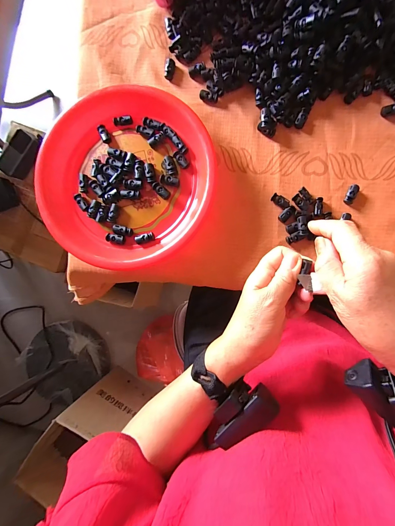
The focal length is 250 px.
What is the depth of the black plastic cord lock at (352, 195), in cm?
35.7
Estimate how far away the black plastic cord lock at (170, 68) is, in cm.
38.1
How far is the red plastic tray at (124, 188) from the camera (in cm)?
36.6
